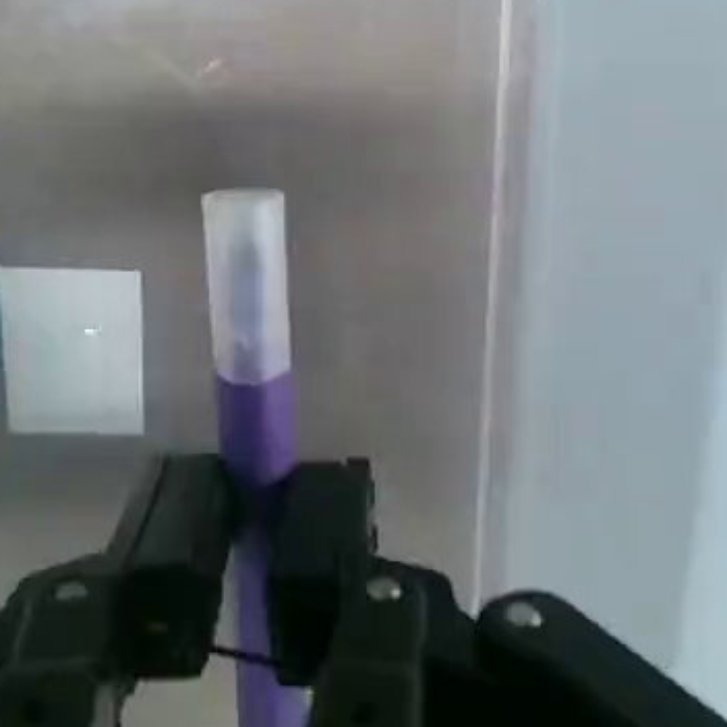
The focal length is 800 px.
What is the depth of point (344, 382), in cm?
21.1
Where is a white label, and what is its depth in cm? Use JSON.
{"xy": [69, 346], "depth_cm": 20.4}
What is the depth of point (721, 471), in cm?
22.4
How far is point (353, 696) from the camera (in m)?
0.080
